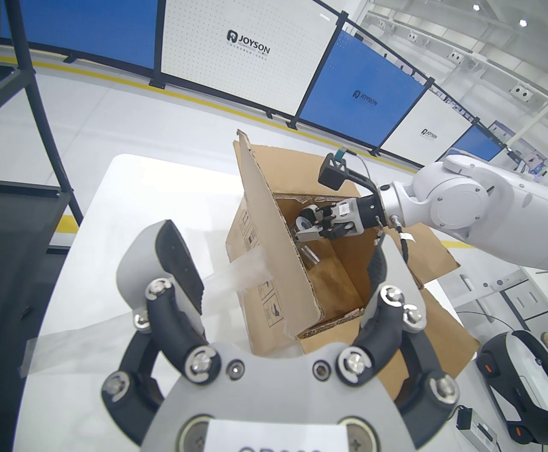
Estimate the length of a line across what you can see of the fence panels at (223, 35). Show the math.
Actual span ≈ 142.5 cm
Edge pixels: (164, 18), (319, 63)
Span in pixels = √((319 − 164)² + (63 − 18)²) = 161 px
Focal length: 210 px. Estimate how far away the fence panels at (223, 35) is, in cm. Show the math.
Depth = focal length × actual span / span in pixels = 210 × 142.5 / 161 = 185.9 cm
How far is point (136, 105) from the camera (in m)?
1.57
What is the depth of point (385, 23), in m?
3.07
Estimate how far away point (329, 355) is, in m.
0.06
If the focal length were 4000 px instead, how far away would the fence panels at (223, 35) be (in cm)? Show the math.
Depth = focal length × actual span / span in pixels = 4000 × 142.5 / 161 = 3540.4 cm
